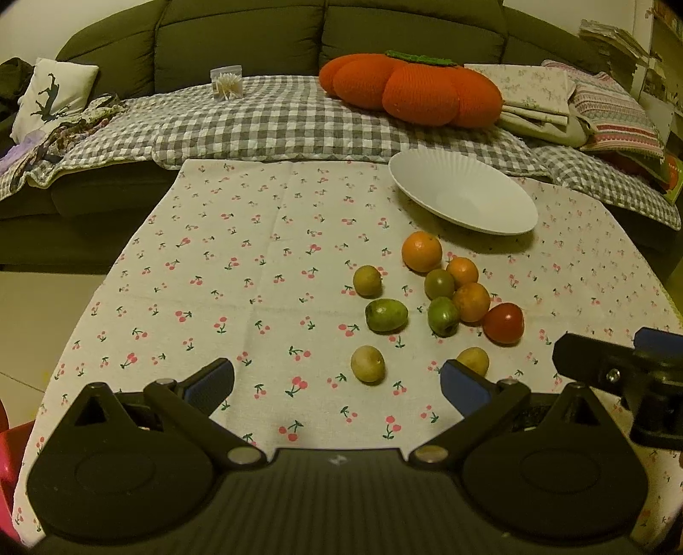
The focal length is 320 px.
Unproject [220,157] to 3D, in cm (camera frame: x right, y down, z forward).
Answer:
(-18.8, -20.8, 45.9)

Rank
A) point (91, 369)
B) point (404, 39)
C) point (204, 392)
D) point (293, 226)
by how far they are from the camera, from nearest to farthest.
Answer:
point (204, 392) → point (91, 369) → point (293, 226) → point (404, 39)

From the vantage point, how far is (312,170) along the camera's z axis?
1.473 ft

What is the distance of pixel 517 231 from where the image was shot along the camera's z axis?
318 mm

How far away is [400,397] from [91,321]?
29.5cm

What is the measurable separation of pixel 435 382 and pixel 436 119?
413mm

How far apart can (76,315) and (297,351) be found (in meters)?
0.745

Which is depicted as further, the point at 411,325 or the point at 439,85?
the point at 439,85

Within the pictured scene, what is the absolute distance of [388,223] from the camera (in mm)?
358

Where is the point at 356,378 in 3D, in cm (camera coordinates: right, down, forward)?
(1.4, 6.8, 23.1)

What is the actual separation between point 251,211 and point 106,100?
785mm

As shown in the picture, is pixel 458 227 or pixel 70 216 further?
pixel 70 216

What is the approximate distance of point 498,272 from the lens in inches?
12.40

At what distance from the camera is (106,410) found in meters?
0.065

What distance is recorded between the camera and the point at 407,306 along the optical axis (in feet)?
0.910

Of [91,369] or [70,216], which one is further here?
[70,216]

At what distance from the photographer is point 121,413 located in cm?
6.5

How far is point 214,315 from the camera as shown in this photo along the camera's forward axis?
264mm

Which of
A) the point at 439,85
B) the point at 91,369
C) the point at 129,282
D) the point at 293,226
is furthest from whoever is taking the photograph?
the point at 439,85

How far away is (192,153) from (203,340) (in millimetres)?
357

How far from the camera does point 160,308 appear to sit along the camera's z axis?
0.868 ft

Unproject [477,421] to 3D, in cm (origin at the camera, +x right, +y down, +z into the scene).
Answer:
(3.6, 3.5, 7.2)

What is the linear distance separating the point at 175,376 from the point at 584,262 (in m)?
0.493
